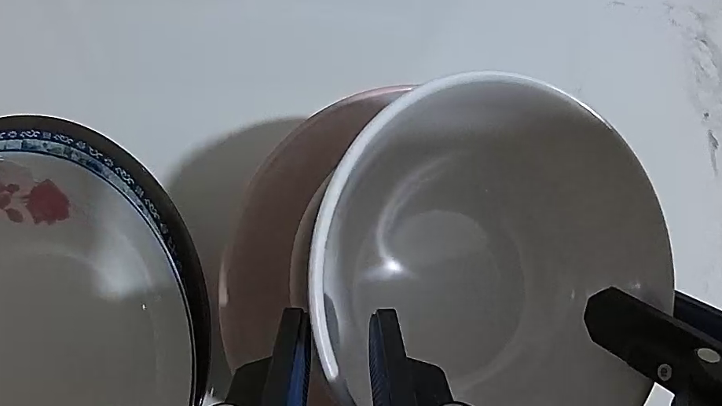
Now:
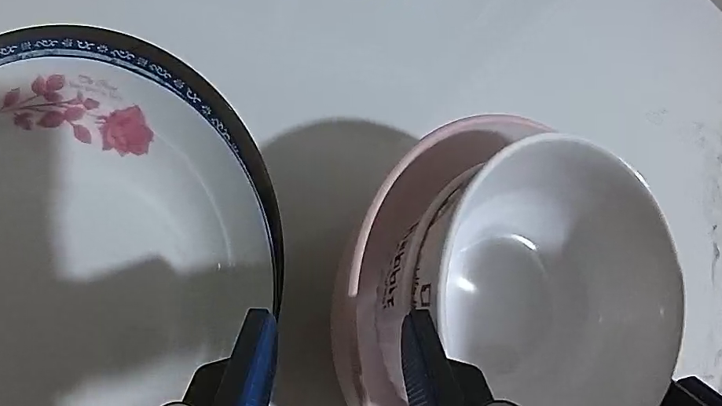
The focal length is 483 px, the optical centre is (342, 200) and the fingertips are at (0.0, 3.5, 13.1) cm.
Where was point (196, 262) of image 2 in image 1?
[131, 303]
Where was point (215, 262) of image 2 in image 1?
[143, 300]
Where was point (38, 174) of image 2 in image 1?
out of view
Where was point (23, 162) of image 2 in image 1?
out of view
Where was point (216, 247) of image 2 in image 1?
[141, 285]
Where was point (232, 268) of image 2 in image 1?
[159, 300]
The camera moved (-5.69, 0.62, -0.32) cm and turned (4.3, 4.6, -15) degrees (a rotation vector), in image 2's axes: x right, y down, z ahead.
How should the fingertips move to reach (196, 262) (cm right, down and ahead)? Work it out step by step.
Same point in image 1: (131, 303)
Lens distortion: too large to triangulate
Depth by eye: about 18.3 cm
Right of the camera: about -5.7 cm
Down from the camera: about 2.4 cm
From the fingertips = (right, down, depth) - fingertips = (-5.7, 2.4, 18.3) - (0.0, 3.5, 13.1) = (-5.7, -1.1, 5.2) cm
Between the fingers? no
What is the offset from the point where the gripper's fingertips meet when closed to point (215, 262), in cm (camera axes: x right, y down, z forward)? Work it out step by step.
Same point in image 1: (143, 300)
Lens distortion: too large to triangulate
Depth by eye: about 18.1 cm
Right of the camera: about -4.9 cm
Down from the camera: about 2.4 cm
From the fingertips = (right, down, depth) - fingertips = (-4.9, 2.4, 18.1) - (0.0, 3.5, 13.1) = (-4.9, -1.1, 5.0) cm
Between the fingers? no
